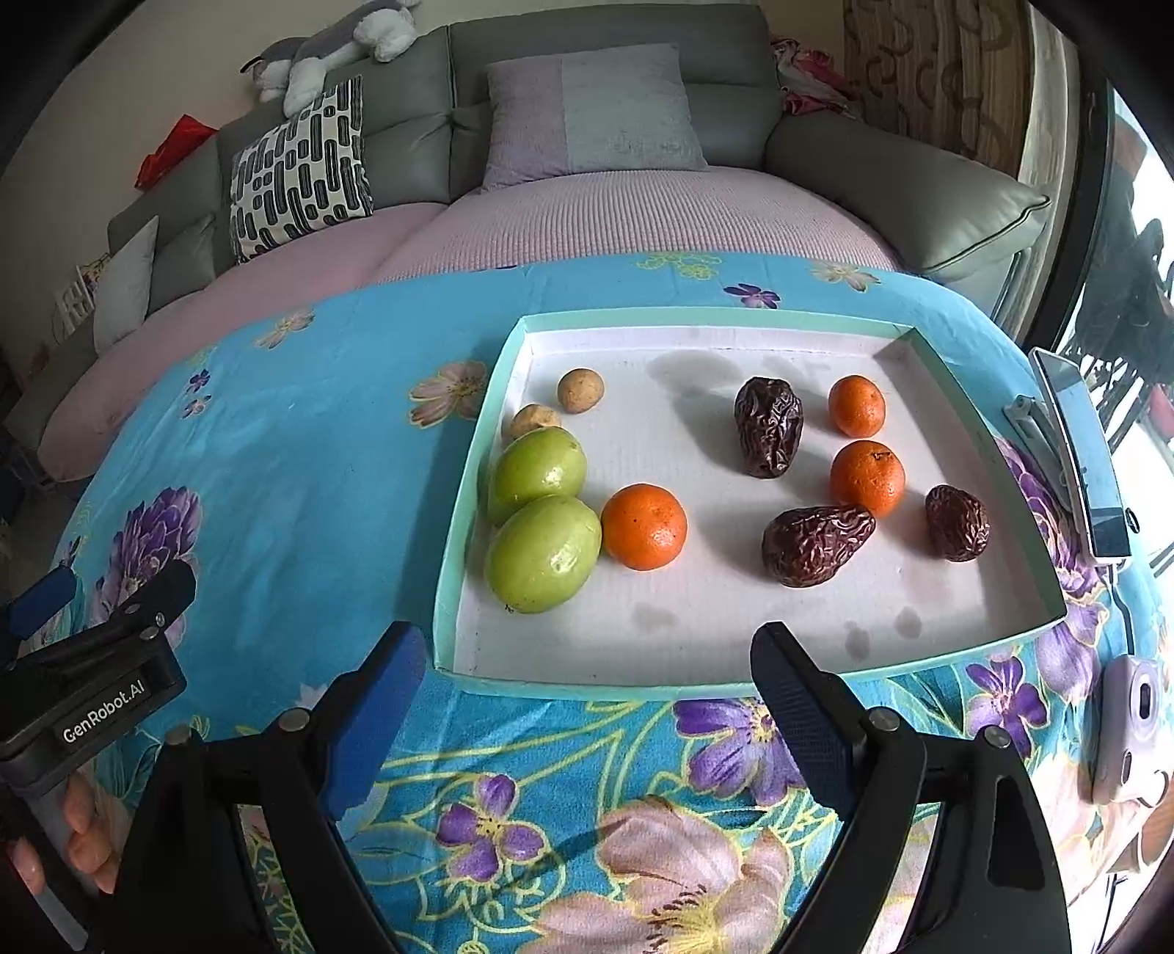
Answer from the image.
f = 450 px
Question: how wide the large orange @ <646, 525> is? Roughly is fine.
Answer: ~3 cm.

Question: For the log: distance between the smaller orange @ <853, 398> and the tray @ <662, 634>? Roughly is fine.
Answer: ~16 cm.

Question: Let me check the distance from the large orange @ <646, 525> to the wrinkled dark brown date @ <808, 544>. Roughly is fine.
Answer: ~7 cm.

